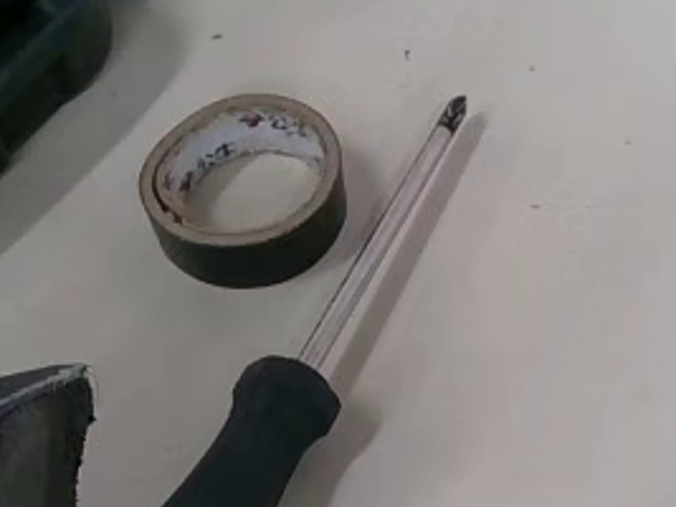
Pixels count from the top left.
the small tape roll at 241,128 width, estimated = 4.9 centimeters
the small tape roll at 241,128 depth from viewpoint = 26.4 centimeters
